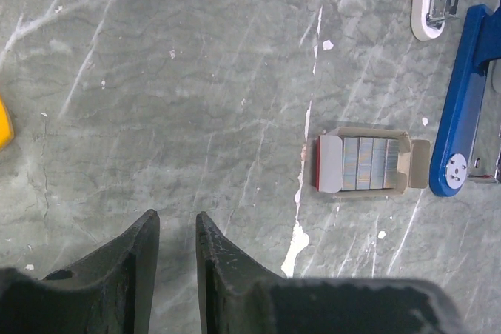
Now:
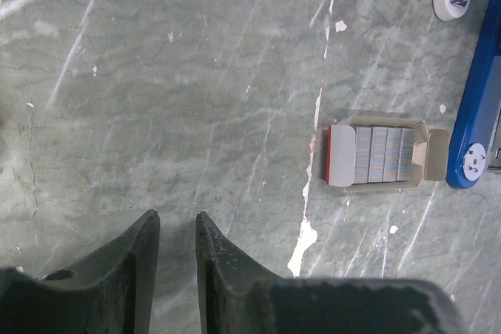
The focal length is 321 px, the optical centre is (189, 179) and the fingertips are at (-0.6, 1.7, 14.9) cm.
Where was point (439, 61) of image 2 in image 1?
[420, 78]
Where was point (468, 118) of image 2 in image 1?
[448, 130]
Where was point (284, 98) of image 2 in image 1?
[276, 110]
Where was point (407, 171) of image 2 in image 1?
[393, 179]
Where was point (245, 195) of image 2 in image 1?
[241, 200]
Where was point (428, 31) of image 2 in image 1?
[409, 50]
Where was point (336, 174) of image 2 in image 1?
[325, 181]
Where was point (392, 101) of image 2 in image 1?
[377, 114]
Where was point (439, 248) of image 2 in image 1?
[426, 253]
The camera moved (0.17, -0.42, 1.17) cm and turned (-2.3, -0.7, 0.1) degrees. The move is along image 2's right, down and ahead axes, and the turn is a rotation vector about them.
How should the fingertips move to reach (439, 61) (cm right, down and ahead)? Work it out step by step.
In image 1: (420, 78)
Lens distortion: small
With the camera's turn undone = (420, 78) rotated by (2.3, 0.7, -0.1) degrees = (429, 62)
Disparity in x = 429 - 439 = -10 px
Pixels from centre = 429 - 189 = 240 px
Depth = (focal length · move right - pixels from centre · move ahead) / disparity = (321 · 0.17 - 240 · 1.17) / (-10) = (54.57 - 280.8) / (-10) = -226.23 / (-10) = 22.6 cm
Right of the camera ≈ 17.9 cm
Down from the camera ≈ -8.4 cm
From the fingertips = (right, down, depth) - fingertips = (17.9, -8.4, 22.6) - (-0.6, 1.7, 14.9) = (18.5, -10.1, 7.7) cm
Is that point where the fingertips would close? no
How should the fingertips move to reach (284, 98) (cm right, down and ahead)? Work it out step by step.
In image 1: (276, 110)
Lens distortion: small
With the camera's turn undone = (276, 110) rotated by (2.3, 0.7, -0.1) degrees = (281, 96)
Disparity in x = 281 - 284 = -3 px, too small to triangulate
Depth ≈ 17.4 cm
Right of the camera = (x - centre x) · depth / focal length = (284 - 189) · 17.4 / 321 = 5.1 cm
Down from the camera = (y - centre y) · depth / focal length = (98 - 179) · 17.4 / 321 = -4.4 cm
From the fingertips = (right, down, depth) - fingertips = (5.1, -4.4, 17.4) - (-0.6, 1.7, 14.9) = (5.7, -6.1, 2.5) cm
Is that point where the fingertips would close? no
